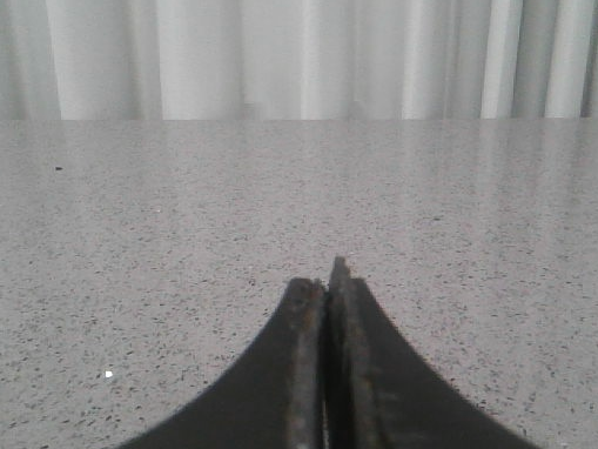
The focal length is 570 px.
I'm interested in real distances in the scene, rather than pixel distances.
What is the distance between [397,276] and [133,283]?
0.512 ft

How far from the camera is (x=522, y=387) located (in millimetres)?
252

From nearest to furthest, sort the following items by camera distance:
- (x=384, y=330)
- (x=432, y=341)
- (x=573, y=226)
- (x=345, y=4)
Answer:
(x=384, y=330)
(x=432, y=341)
(x=573, y=226)
(x=345, y=4)

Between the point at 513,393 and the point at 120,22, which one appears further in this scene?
the point at 120,22

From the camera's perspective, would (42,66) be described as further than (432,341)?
Yes

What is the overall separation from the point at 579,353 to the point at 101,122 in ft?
2.07

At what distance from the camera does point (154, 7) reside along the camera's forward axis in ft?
2.31

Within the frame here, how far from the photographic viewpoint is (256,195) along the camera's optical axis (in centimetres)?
47.9

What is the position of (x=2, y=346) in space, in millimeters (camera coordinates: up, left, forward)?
(-58, 143, 294)

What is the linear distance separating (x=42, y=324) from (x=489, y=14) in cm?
61.8

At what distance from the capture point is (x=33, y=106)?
2.549ft

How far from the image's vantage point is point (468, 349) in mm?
278

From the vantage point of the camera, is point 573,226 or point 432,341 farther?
point 573,226

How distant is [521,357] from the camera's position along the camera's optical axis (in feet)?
0.89

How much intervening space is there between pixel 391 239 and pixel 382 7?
0.42 m

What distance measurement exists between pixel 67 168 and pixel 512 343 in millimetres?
443

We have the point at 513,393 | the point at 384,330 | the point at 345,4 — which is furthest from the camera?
the point at 345,4

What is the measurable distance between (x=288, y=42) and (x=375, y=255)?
42.6cm

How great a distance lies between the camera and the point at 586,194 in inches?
18.42

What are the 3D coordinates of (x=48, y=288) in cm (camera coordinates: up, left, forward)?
(-3.6, 14.4, 34.6)

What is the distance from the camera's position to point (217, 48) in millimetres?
715

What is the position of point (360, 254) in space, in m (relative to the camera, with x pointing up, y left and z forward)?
(-0.019, -0.040, 0.373)

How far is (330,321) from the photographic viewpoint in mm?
111
